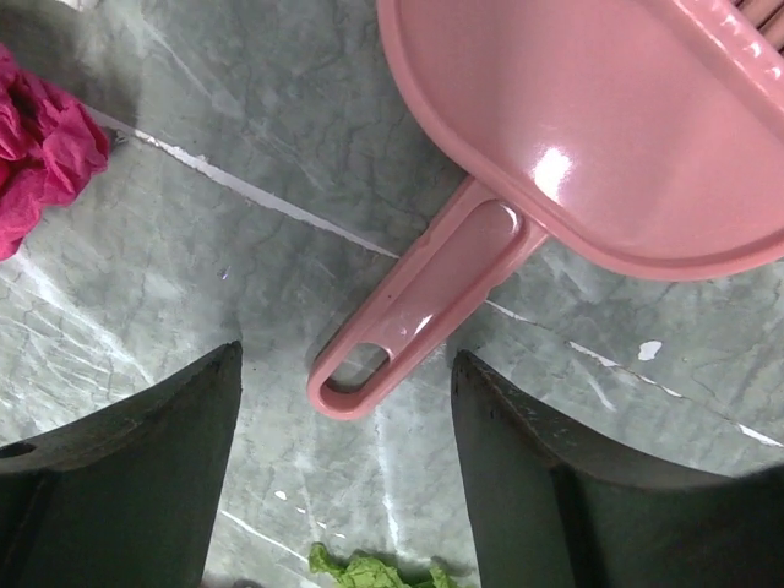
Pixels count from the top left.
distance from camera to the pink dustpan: 11 cm
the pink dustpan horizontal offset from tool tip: right by 7 cm
